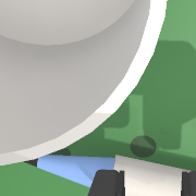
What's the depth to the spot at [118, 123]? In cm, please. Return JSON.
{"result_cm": 18.8}
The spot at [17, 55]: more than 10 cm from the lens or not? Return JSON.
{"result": true}
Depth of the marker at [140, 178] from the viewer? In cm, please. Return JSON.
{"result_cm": 17.9}
